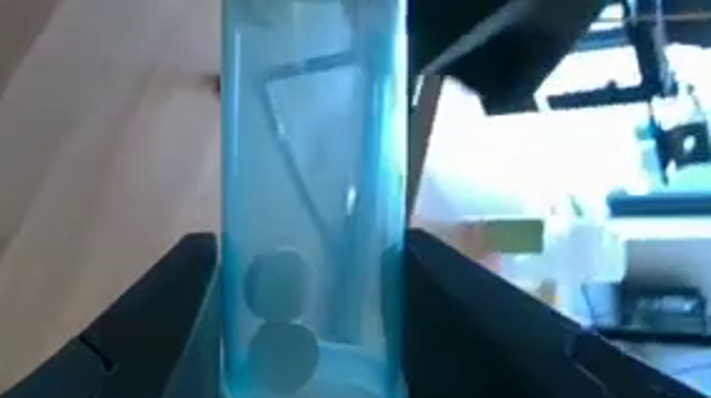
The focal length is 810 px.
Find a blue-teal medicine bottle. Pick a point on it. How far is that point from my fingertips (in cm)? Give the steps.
Where the fingertips would meet: at (315, 263), depth ≈ 10.9 cm
Blue-teal medicine bottle: at (309, 151), depth ≈ 9.5 cm
Ahead = object depth − fingertip depth = 9.5 − 10.9 = -1.4 cm
Right of the fingertips ≈ -0.2 cm
Down from the fingertips ≈ -1.5 cm
Straight-line distance = √(ahead² + right² + down²) = √((-1.4)² + (-0.2)² + (-1.5)²) = 2.1 cm
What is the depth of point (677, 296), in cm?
398.9
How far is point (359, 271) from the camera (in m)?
0.094
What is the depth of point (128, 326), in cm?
7.6
